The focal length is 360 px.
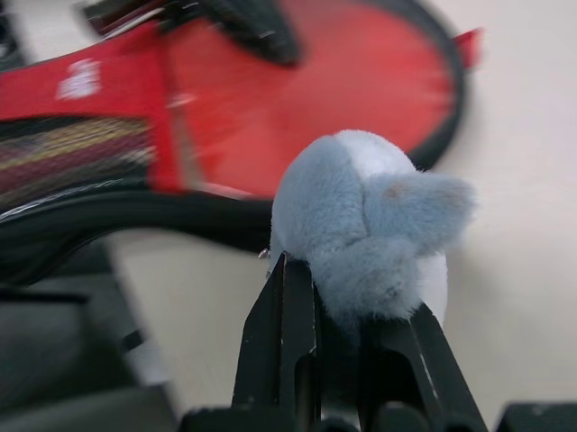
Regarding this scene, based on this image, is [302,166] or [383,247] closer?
[383,247]

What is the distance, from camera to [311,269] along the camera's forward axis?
0.07 m

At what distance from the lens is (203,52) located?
0.643 feet

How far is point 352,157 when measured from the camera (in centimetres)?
8.1

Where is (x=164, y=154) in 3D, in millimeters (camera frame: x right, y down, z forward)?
(-56, -29, 168)

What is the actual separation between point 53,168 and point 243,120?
0.09 meters

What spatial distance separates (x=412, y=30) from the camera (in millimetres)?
198

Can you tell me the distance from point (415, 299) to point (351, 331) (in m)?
0.01

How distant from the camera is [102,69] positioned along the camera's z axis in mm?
188

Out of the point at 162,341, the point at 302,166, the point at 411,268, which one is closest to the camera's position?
the point at 411,268

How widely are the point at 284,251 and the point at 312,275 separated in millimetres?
14

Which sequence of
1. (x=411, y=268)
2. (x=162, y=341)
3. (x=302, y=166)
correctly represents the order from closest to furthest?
(x=411, y=268)
(x=302, y=166)
(x=162, y=341)

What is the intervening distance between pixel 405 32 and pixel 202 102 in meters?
0.12

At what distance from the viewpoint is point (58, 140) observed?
169 mm

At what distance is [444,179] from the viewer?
0.07 metres

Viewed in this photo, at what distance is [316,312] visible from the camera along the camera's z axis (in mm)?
64

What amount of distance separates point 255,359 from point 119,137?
14.8 cm

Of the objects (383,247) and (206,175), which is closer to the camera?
(383,247)

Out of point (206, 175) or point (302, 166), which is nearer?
point (302, 166)

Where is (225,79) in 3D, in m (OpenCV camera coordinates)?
(-0.030, -0.072, 0.188)

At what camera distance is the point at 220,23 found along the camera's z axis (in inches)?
7.74

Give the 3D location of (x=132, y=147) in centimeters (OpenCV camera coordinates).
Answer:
(-7.2, -3.3, 16.9)

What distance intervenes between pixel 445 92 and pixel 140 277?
0.569 ft
